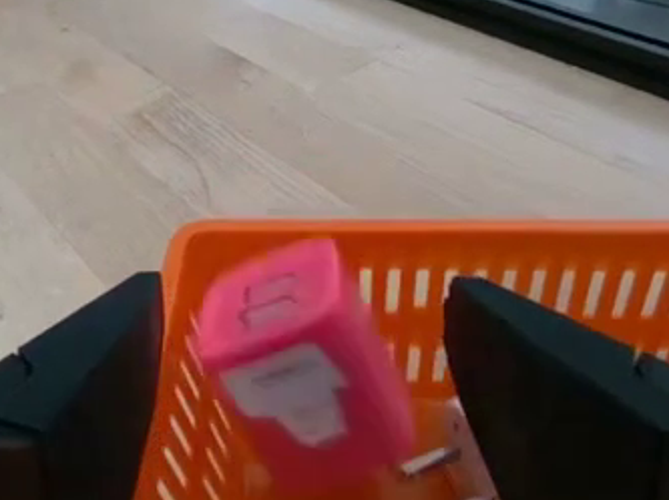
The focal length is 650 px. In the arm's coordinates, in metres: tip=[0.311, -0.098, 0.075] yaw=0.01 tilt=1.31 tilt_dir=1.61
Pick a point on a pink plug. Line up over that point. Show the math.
Pink plug: pixel (300, 348)
Spot straight below the gripper: (308, 374)
Offset right in the image ≈ -0.001 m
Offset up in the image ≈ 0.002 m
Image right, in the arm's axes = (cos(yaw), sin(yaw)) = (cos(0.01), sin(0.01)) = (1.000, 0.010)
Image up, in the arm's axes = (-sin(yaw), cos(yaw)) = (-0.010, 1.000)
Move = offset right × image right + offset up × image up = -0.001 × (1.000, 0.010) + 0.002 × (-0.010, 1.000) = (-0.001, 0.002) m
Target = tip + move = (0.311, -0.098) + (-0.001, 0.002) = (0.310, -0.096) m
Distance to move = √((-0.001)² + 0.002²) = 0.002 m
Already lined up (within 0.02 m)? 0.002 < 0.02, so yes
